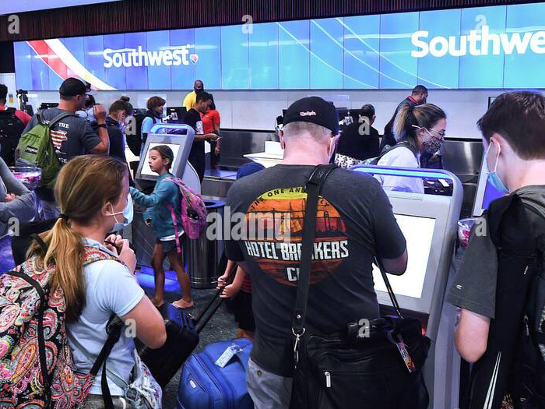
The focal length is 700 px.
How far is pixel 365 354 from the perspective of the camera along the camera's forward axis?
1.79 metres

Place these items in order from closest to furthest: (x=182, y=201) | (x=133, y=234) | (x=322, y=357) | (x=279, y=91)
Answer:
1. (x=322, y=357)
2. (x=182, y=201)
3. (x=133, y=234)
4. (x=279, y=91)

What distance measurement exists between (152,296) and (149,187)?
93 centimetres

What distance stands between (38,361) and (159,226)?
342 cm

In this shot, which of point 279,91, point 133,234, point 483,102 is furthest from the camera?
point 279,91

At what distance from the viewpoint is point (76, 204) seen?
1.79 meters

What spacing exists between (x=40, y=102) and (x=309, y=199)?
15.8 metres

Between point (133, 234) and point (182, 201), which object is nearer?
point (182, 201)

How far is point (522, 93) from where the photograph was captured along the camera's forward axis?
1721mm

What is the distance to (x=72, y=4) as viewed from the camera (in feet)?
45.8

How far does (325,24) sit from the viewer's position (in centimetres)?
1144

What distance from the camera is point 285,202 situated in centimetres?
183

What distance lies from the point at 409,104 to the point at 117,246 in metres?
2.49

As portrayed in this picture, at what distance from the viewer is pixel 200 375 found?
2.32 meters

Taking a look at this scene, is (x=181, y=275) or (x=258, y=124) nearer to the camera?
(x=181, y=275)

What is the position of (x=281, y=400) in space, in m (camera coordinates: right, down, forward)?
(0.02, 0.54, 1.89)

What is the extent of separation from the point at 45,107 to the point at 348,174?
12.4 metres

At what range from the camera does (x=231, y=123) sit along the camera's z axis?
1331 cm

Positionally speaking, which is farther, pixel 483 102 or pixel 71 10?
pixel 71 10

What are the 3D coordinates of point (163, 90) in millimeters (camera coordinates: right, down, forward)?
(-2169, -2231, 13920)

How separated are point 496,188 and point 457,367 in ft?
2.54

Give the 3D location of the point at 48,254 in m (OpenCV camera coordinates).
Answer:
(-0.56, 0.13, 1.73)

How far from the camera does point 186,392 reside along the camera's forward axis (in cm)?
231
